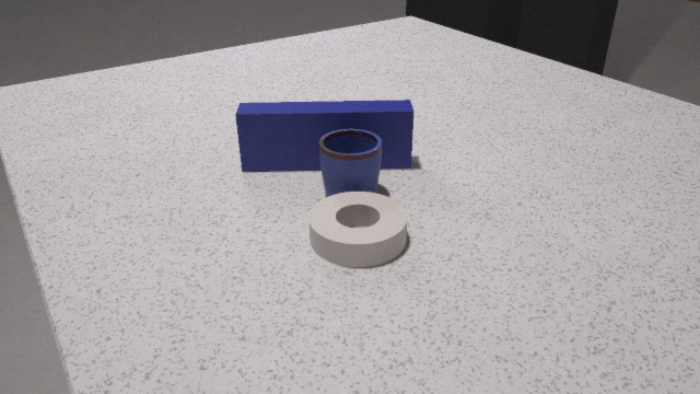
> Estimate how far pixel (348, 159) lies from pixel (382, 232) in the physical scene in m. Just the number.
0.070
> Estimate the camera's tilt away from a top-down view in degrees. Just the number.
60
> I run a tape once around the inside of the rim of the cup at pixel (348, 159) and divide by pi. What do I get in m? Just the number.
0.043
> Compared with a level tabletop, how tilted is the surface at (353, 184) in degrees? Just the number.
84
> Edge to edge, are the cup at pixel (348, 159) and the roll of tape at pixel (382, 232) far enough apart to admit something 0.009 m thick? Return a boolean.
False
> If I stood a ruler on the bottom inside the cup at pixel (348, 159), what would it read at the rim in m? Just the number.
0.043
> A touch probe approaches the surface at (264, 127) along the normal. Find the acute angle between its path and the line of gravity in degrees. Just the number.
90
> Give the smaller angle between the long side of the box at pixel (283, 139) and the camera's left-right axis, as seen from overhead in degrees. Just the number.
2
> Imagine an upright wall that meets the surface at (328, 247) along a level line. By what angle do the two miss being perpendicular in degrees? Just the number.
90
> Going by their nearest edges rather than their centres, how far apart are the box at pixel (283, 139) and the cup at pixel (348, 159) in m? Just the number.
0.017
